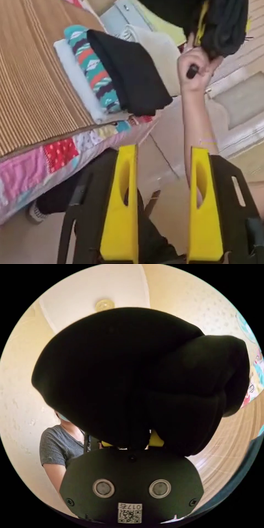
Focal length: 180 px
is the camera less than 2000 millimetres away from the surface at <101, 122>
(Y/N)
Y

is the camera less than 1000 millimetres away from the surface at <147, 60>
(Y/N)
Y

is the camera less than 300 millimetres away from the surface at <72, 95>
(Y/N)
N

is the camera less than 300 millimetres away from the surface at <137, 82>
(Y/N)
N

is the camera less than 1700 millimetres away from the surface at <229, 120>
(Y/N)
N

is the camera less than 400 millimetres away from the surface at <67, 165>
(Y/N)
N

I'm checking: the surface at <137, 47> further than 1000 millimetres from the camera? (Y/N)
N

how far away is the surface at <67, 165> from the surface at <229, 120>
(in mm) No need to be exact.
2836

